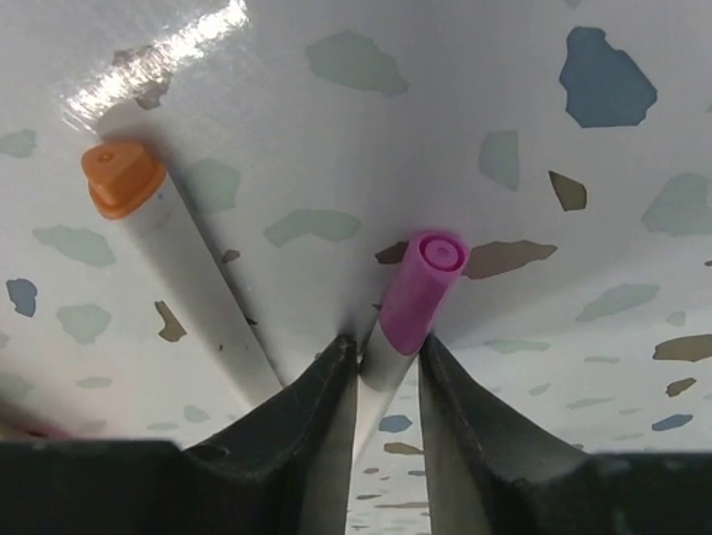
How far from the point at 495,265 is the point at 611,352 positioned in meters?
0.06

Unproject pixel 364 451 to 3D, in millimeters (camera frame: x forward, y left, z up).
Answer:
(211, -3, -70)

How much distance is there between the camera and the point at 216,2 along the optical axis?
0.251ft

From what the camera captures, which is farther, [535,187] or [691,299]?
[691,299]

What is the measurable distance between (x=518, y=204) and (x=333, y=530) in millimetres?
78

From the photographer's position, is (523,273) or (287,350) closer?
(523,273)

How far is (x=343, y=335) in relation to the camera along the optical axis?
14.4cm

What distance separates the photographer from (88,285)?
0.423ft

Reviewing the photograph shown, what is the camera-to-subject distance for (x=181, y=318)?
120 mm

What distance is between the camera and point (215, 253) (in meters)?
0.12

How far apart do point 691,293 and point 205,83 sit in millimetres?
117

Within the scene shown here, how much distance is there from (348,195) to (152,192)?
34mm

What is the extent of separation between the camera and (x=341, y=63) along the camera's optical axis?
8.3 cm

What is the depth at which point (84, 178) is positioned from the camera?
0.338 ft

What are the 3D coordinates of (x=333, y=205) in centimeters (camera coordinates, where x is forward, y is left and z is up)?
(10.7, 0.4, 1.2)

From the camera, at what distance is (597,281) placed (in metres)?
0.12

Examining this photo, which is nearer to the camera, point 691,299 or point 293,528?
point 293,528

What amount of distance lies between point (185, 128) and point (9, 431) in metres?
0.15

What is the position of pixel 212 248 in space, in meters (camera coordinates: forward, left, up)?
(0.118, 0.030, 0.004)

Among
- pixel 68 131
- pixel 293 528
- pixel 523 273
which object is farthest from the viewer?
pixel 523 273

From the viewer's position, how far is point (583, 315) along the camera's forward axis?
0.14 metres

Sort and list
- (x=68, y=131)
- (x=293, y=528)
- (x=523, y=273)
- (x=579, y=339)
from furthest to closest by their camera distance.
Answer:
(x=579, y=339)
(x=523, y=273)
(x=68, y=131)
(x=293, y=528)

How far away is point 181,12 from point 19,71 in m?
0.03
